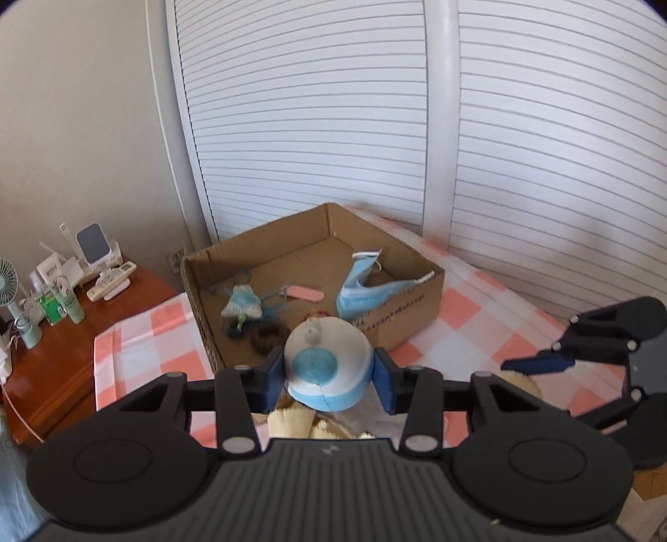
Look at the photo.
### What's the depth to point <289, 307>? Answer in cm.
Its depth is about 39.1cm.

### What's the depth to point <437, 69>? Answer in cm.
Its depth is about 36.2cm.

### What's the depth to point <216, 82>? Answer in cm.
Its depth is about 65.2cm.

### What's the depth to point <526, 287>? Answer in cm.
Its depth is about 47.6cm.

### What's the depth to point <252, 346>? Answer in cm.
Its depth is about 33.5cm.

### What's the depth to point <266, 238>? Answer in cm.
Its depth is about 46.7cm.

